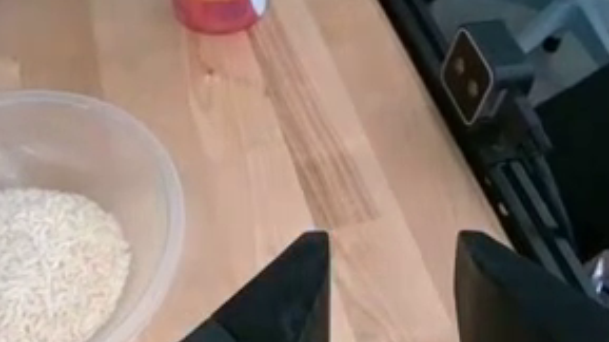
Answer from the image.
The real-world distance between the point at <205, 182> and the point at <553, 72> is approximately 1399 mm.
The camera's distance to the point at <205, 182> comes out to 370 mm.
The image puts the point at <93, 26> at a depth of 442 mm.
From where the picture was taken, the point at <89, 262> is about 326 mm away.
As the crow flies, the point at <378, 315> to the point at <93, 26> is 262 mm.
The estimated depth of the point at <553, 72> from the camera is 1589 mm.
Of the point at <466, 159> and the point at <378, 315>, the shallower in depth is the point at <378, 315>.
